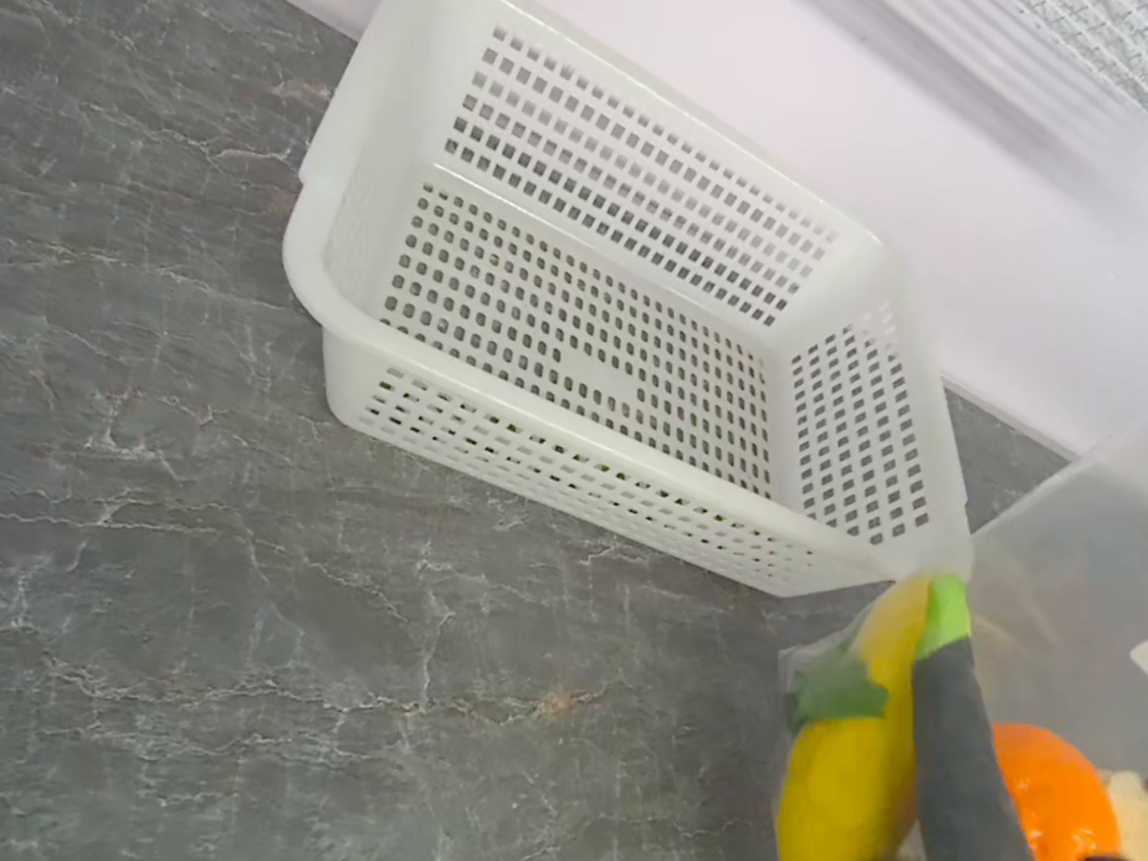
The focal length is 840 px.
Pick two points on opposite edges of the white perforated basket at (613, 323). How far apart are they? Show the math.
Physical size ≈ 35.1 cm
Edges: (310, 149), (956, 459)
Apparent size = sqrt((956 - 310)^2 + (459 - 149)^2) = 717 px
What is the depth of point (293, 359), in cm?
40.1
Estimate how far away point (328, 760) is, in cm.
32.1
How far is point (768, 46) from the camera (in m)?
0.57
